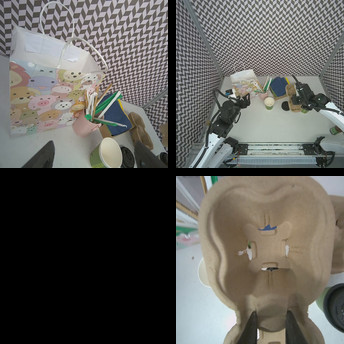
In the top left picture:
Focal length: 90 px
**Question:** By how much should the gripper move forward to bring its tips level with the open green cup near (106,154)?
1) 7.5 cm
2) 3.8 cm
3) 14.6 cm
**Answer:** 3

**Question:** What horizontal-and-vertical displacement aligns the gripper with the open green cup near (106,154)?
1) 5.7 cm to the right / 26.2 cm up
2) 5.7 cm to the left / 26.2 cm down
3) 5.7 cm to the right / 26.2 cm down
4) 5.7 cm to the left / 26.2 cm up
**Answer:** 3

**Question:** How far must the jaws travel forward to reach the level of the cartoon-animal paper bag near (42,94)?
1) 18.0 cm
2) 12.5 cm
**Answer:** 2

**Question:** teleop check: sideways distance from claw to the cartoon-animal paper bag near (42,94)?
1) 11.0 cm to the right
2) 11.0 cm to the left
**Answer:** 2

